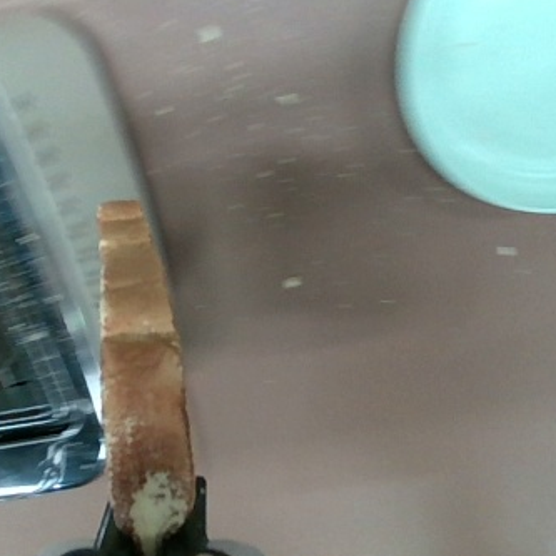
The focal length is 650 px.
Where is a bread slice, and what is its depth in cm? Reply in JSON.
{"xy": [144, 379], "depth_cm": 12.4}
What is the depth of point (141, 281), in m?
0.151
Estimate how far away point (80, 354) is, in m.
0.310
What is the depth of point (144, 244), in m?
0.172
